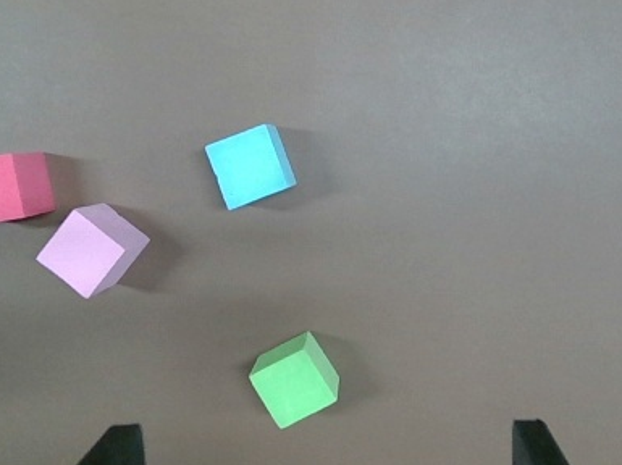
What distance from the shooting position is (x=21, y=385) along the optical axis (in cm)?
67.9

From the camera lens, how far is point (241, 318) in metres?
0.645

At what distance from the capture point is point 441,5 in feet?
1.906

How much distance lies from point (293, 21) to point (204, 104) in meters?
0.118

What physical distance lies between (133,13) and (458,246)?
0.390 metres

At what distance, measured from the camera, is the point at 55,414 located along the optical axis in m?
0.680

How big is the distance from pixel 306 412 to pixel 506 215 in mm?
269

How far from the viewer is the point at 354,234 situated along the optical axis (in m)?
0.621

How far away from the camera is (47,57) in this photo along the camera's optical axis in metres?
0.628

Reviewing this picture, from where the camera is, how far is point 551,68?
0.578 m

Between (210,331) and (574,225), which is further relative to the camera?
(210,331)

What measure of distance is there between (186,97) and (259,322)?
23.4 cm

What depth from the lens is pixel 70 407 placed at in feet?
2.223

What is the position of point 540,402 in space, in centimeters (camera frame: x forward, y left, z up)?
(62.6, -23.5, -17.4)

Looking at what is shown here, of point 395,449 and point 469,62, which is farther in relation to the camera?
point 395,449

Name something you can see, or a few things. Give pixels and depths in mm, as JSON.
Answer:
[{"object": "green block", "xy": [294, 377], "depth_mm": 584}]

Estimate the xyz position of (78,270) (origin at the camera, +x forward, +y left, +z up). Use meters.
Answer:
(0.587, 0.208, -0.034)
